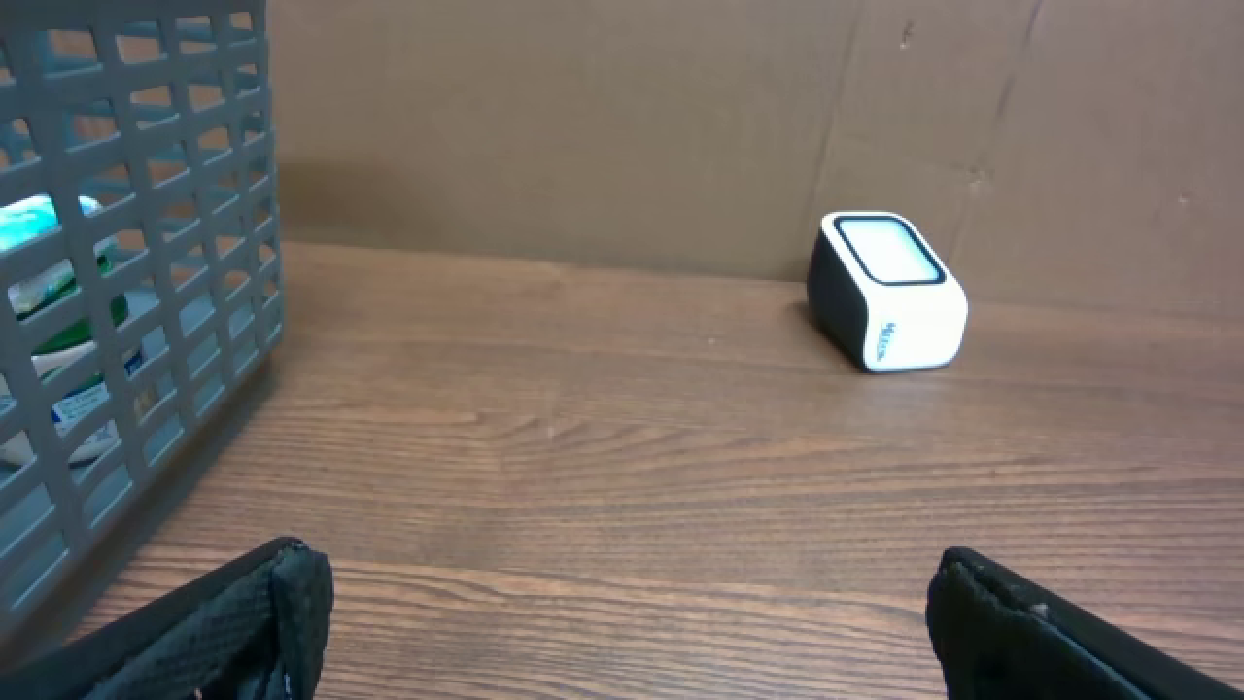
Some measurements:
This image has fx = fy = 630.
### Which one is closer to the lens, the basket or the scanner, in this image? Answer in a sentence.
I'd say the basket.

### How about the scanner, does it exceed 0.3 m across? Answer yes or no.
No.

